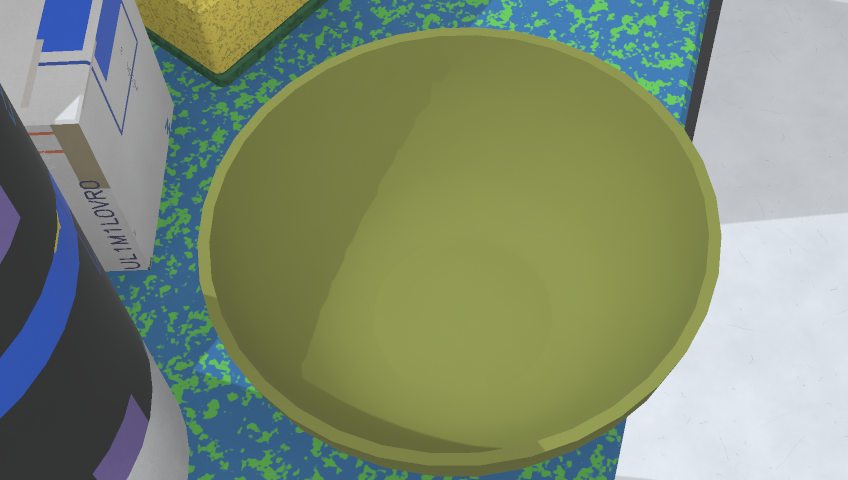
Question: how far away is the point at [430, 294] from the camera in this shot
(1) 0.601 meters (2) 0.339 meters
Answer: 2

Question: I'm trying to figure out how much farther back the point at [358, 6] is than the point at [242, 178]. Any idea?
(1) 0.066 meters (2) 0.094 meters
Answer: 2

Question: How far is the point at [642, 413] away from the point at [242, 178]?
(1) 1.164 meters (2) 0.479 meters (3) 0.747 meters (4) 1.815 meters
Answer: 3

Question: which one is more distant the bowl near [459, 250] or the point at [790, 61]
(1) the bowl near [459, 250] (2) the point at [790, 61]
Answer: 2

Question: How long would a straight line from the point at [430, 294] to the point at [119, 272] be?
(1) 0.147 meters (2) 0.096 meters (3) 0.041 meters (4) 0.062 meters
Answer: 2

Question: So how far away from us is the point at [642, 413] in this picture?
(1) 3.134 meters (2) 0.568 meters (3) 1.773 meters (4) 1.003 meters
Answer: 4

Question: Range to the point at [119, 272]?
(1) 0.152 meters (2) 0.355 meters (3) 0.232 meters (4) 0.099 meters
Answer: 2

Question: What's the camera depth reading for the point at [288, 70]?
(1) 0.092 meters (2) 0.394 meters (3) 0.191 meters (4) 0.044 meters
Answer: 2

